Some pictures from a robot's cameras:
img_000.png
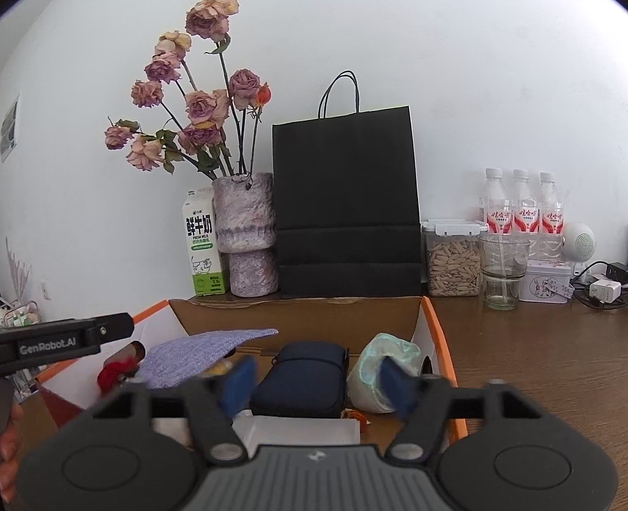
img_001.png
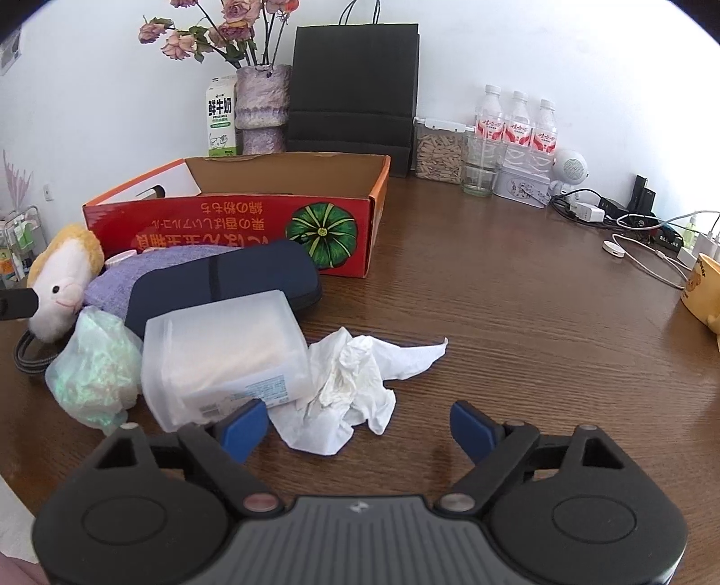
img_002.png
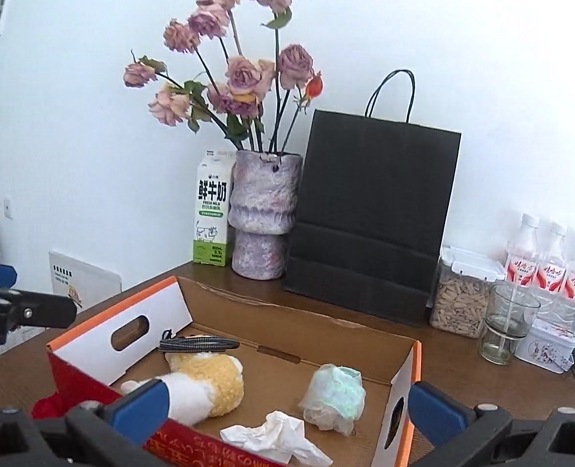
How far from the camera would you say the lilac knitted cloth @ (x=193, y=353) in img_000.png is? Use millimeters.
228 millimeters.
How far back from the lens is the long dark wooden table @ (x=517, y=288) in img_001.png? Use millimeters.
292 millimeters.
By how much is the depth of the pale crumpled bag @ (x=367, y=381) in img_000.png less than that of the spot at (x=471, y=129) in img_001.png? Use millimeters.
318 millimeters.
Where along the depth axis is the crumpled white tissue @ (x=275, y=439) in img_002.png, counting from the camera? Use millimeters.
277 millimeters.
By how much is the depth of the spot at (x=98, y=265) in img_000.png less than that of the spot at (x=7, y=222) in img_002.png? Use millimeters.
389 millimeters.
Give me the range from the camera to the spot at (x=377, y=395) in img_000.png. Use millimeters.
209 millimeters.
